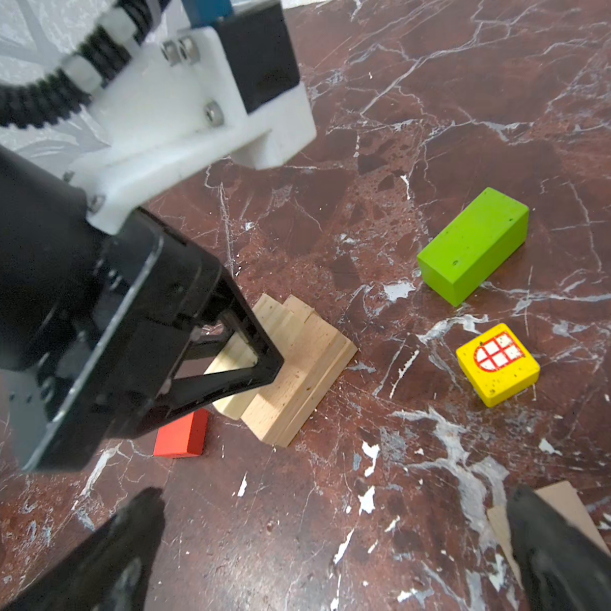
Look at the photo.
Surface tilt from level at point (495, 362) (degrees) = 2
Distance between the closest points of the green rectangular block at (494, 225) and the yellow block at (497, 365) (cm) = 2.8
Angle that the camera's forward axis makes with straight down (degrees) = 40
